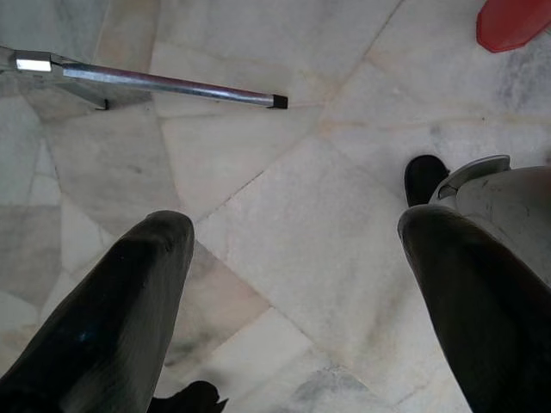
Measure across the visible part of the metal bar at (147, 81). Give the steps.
True span ~ 35.1 cm
Opposite edges: (63, 68), (286, 105)
Apparent span = sqrt((286 - 63)**2 + (105 - 68)**2) = 226 px
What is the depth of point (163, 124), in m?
0.710
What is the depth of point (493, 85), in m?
0.550
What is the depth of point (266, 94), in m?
0.644
